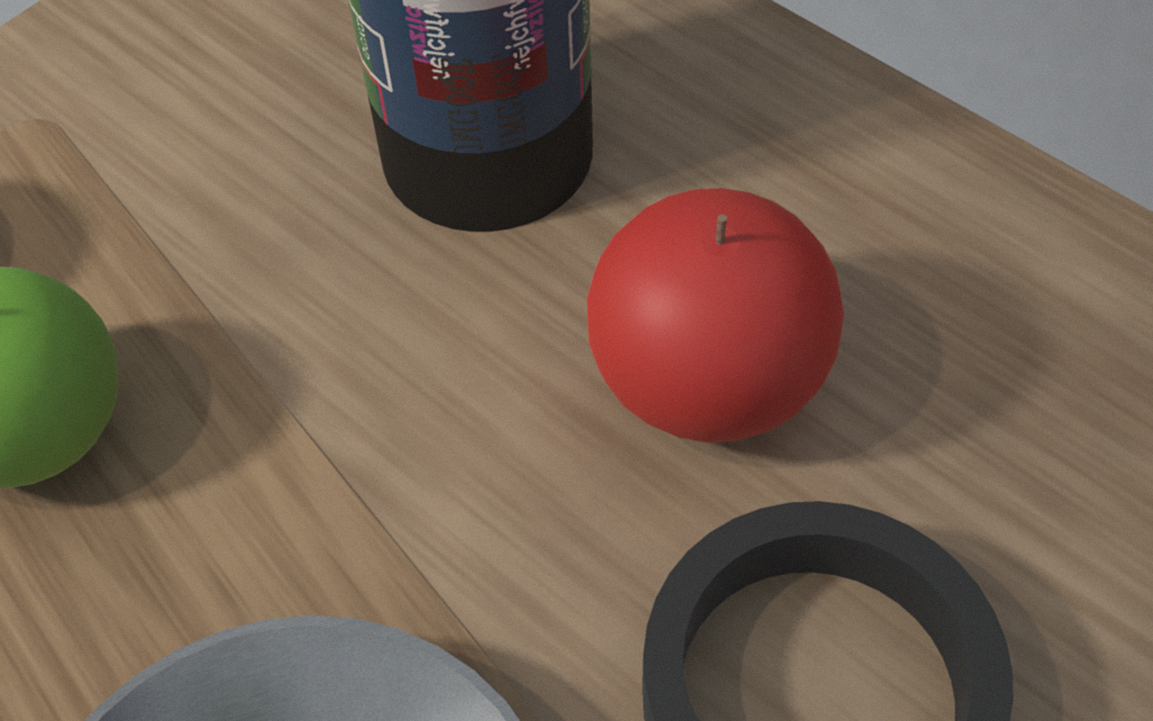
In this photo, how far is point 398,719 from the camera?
1.298 ft

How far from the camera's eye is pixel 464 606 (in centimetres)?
42.7

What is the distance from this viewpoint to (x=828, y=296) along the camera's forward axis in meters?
0.418

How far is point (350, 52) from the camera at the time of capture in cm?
55.7

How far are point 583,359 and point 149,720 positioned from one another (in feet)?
0.566

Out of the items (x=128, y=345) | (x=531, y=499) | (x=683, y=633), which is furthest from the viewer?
(x=128, y=345)

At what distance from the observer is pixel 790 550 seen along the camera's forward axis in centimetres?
41.7

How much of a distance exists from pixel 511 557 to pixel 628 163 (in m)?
0.159

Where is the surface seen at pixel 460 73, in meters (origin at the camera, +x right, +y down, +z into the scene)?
(-0.035, -0.087, 0.444)

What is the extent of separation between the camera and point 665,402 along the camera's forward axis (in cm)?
41.7

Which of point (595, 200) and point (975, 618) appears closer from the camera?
point (975, 618)

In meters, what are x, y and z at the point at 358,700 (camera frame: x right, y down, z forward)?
(-0.059, 0.092, 0.398)

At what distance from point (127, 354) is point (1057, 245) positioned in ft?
1.022

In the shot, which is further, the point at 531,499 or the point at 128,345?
the point at 128,345

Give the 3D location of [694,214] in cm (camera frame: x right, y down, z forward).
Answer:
(3.4, -4.2, 41.9)

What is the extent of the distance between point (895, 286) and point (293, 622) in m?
0.225

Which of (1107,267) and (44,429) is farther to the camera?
(1107,267)

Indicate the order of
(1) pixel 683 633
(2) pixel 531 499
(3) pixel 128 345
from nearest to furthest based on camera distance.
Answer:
(1) pixel 683 633 → (2) pixel 531 499 → (3) pixel 128 345

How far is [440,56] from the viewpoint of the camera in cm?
43.8

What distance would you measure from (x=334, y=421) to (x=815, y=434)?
15.1cm

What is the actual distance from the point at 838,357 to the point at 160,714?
0.232 m

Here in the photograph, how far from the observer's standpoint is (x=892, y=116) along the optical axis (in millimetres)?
531

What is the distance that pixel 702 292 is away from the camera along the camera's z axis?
1.327 ft
